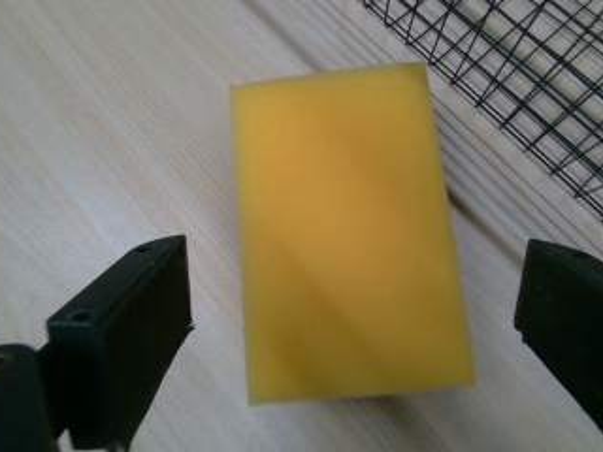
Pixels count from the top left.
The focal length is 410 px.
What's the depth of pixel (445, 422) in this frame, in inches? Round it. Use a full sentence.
From where the picture was taken, pixel (445, 422) is about 6 inches away.
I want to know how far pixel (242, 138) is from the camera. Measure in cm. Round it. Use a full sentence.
Pixel (242, 138) appears at a camera distance of 14 centimetres.
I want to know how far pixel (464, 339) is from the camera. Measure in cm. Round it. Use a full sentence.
Pixel (464, 339) lies at roughly 12 centimetres from the camera.
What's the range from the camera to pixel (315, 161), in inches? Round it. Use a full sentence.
In this image, the depth of pixel (315, 161) is roughly 5 inches.
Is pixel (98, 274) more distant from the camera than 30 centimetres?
No.
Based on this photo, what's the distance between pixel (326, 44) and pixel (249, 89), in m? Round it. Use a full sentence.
The estimated distance from pixel (249, 89) to pixel (326, 44) is 0.06 metres.
